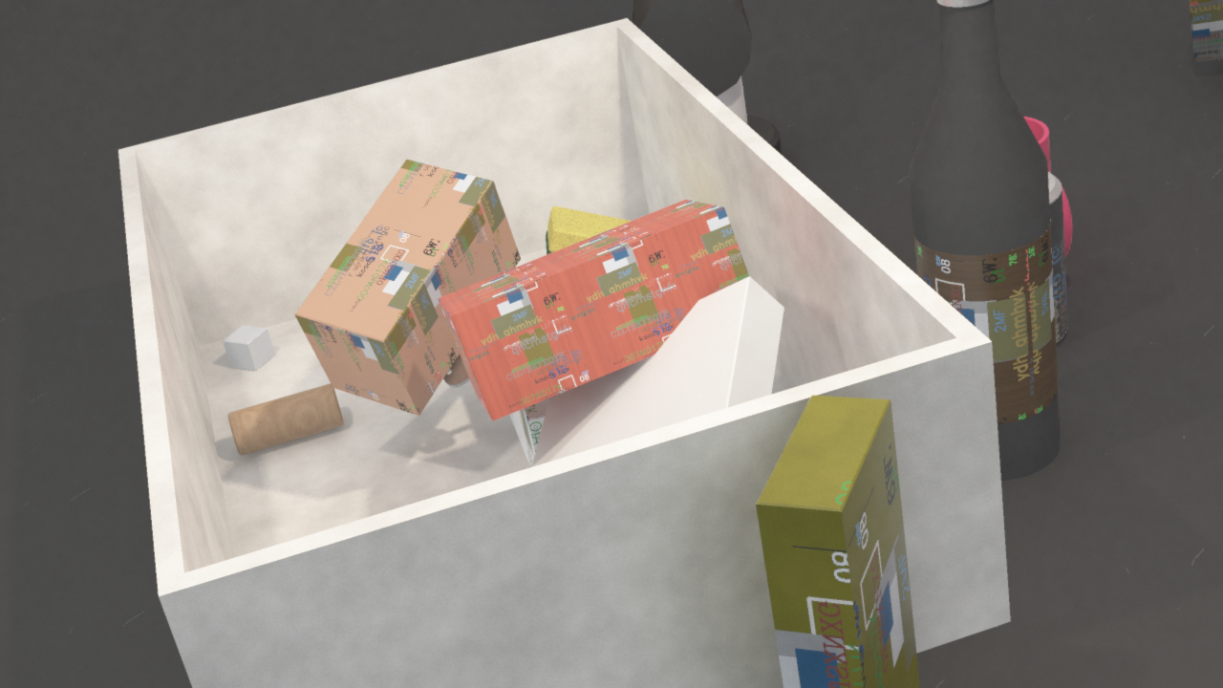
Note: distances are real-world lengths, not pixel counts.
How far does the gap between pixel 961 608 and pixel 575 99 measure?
597 mm

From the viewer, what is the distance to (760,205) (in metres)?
1.067

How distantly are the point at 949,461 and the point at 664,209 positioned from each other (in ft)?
0.869

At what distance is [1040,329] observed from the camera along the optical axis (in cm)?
95.3

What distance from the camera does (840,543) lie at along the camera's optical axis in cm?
70.9

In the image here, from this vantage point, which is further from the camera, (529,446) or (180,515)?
(529,446)

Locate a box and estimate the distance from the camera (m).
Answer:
(590, 305), 0.919 m

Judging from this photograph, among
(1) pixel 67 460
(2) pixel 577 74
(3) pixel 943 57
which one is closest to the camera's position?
(3) pixel 943 57

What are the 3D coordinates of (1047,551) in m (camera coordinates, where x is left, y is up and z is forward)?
(-0.240, -0.115, 0.927)

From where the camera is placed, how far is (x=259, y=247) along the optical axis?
51.17 inches

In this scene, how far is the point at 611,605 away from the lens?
0.804 metres

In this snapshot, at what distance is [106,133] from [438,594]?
1.193 m

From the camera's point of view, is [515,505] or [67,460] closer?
[515,505]

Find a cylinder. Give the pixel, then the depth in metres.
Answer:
(285,419), 1.148 metres

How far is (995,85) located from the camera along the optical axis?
2.952 feet

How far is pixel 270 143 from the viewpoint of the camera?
4.157ft

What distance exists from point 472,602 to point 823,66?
3.197 feet

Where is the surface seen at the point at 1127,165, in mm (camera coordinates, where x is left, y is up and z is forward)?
(-408, 141, 1330)

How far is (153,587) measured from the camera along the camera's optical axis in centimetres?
104.4
